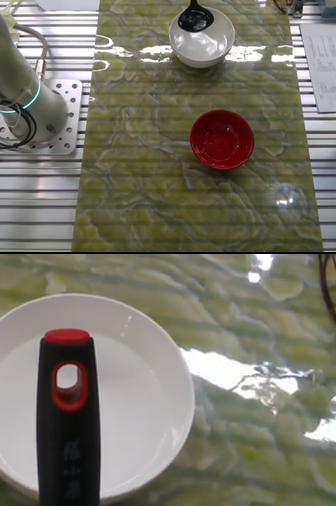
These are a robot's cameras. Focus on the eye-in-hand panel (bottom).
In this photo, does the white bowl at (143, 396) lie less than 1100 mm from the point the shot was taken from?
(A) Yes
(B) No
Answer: A
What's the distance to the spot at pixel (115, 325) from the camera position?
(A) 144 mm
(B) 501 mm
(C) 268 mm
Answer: B
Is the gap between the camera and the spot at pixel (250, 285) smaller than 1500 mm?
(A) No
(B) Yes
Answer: B
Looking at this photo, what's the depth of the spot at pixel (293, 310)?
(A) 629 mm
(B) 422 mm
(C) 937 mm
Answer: A
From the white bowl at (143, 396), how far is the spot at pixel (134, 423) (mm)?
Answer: 26 mm
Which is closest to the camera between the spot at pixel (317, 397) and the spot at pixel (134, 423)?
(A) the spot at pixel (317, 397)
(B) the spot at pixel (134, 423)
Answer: B
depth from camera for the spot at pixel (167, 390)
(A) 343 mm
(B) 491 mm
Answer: B
